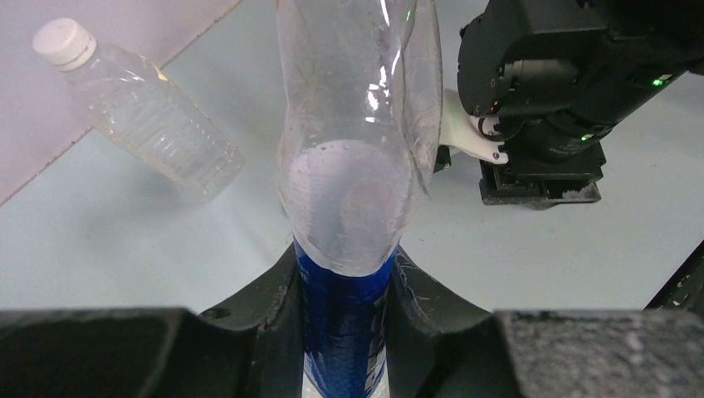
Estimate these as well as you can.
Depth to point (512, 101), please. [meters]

0.196 meters

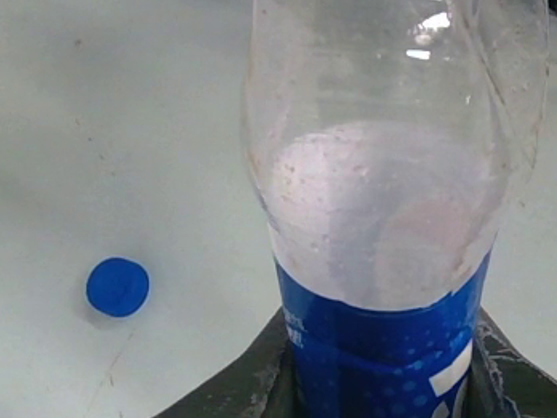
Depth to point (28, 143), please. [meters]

0.446 meters

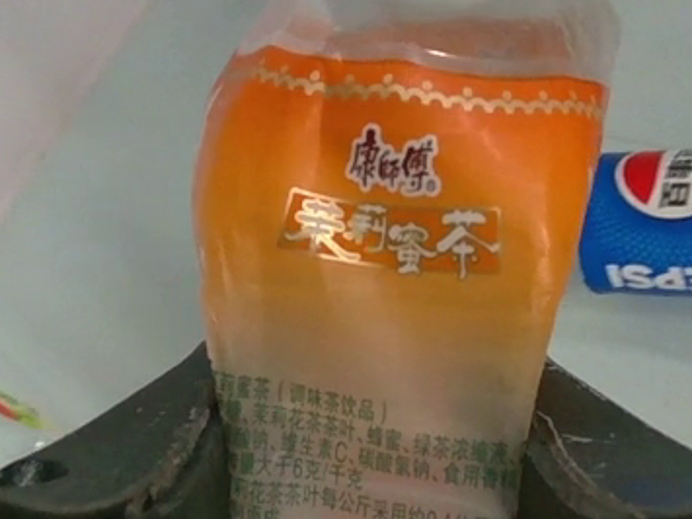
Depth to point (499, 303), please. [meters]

0.090 meters

